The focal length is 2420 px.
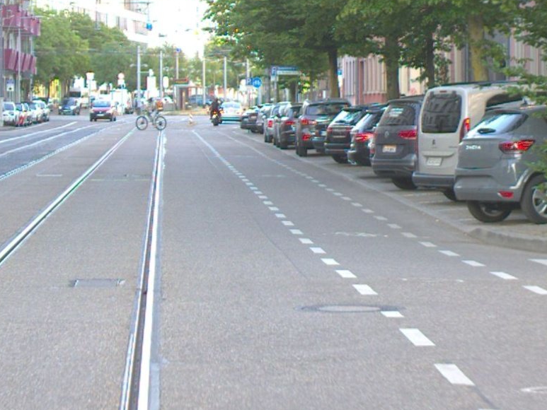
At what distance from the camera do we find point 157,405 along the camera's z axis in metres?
12.3

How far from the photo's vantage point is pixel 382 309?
1728 centimetres

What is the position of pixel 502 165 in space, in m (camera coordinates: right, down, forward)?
(2.86, -0.49, 30.37)

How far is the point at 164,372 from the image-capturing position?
1326 cm

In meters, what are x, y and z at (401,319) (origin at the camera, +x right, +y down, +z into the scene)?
(0.86, 0.77, 16.36)

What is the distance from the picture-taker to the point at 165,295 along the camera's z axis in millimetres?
19178

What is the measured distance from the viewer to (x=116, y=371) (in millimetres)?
13482

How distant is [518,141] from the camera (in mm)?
30073

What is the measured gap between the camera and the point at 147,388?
1292 cm

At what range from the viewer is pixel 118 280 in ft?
66.5

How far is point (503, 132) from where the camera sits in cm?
3038

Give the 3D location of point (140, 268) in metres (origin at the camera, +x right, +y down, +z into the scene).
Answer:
(-1.19, 0.56, 21.75)
